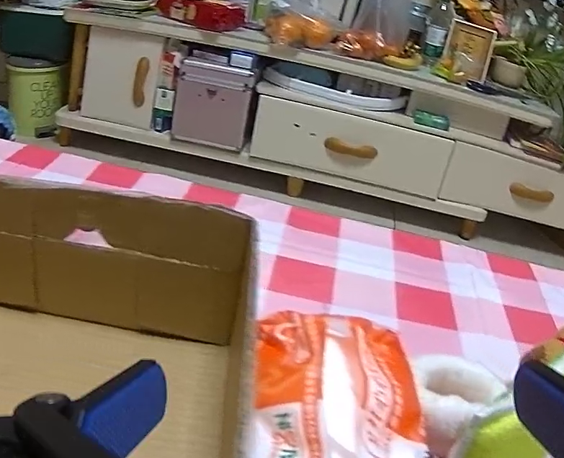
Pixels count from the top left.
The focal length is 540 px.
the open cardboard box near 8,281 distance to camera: 33.8 cm
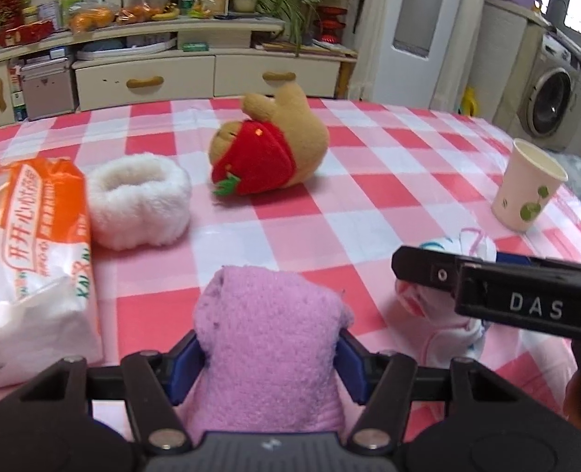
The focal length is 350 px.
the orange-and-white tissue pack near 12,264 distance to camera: 11.9 cm
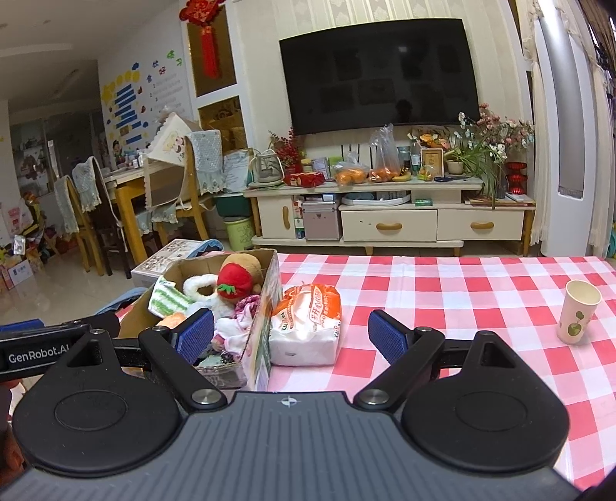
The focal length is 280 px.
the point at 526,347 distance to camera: 31.0 cm
